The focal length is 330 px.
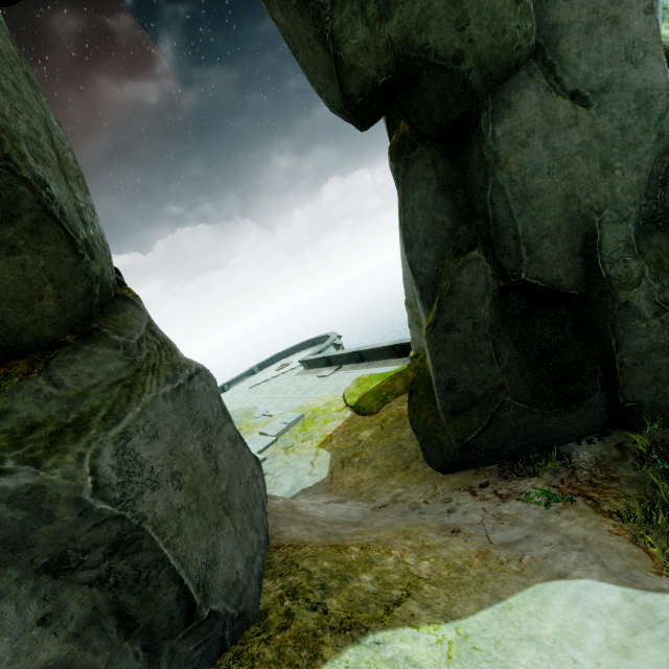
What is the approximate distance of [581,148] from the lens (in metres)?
4.88

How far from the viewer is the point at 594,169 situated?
16.1 feet

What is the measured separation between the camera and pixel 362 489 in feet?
25.3

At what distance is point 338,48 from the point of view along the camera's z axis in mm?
4785

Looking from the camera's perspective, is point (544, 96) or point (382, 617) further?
point (544, 96)

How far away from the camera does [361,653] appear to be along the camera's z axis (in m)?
2.60

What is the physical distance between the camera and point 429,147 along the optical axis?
19.3 feet

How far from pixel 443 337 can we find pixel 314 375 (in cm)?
1817

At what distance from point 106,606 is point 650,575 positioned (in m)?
4.94

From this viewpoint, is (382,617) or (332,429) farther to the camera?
(332,429)

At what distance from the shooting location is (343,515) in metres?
5.84

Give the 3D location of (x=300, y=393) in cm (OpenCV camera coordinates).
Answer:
(-213, 371, 2098)

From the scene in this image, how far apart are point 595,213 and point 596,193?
287 millimetres

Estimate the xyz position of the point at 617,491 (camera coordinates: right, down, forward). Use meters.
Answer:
(4.12, 2.29, 4.88)

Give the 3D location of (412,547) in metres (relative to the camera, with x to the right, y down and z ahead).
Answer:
(1.01, 2.77, 4.36)

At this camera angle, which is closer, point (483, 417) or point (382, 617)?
point (382, 617)

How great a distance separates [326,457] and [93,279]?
349 inches

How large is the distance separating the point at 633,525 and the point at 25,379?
20.6 feet

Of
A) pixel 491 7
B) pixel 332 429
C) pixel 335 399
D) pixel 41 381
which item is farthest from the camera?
pixel 335 399

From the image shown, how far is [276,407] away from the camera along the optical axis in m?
20.1

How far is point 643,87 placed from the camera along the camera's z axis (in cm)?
480

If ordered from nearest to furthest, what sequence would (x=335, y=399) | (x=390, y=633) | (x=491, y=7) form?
1. (x=390, y=633)
2. (x=491, y=7)
3. (x=335, y=399)

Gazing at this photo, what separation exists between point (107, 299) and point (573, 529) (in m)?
5.94
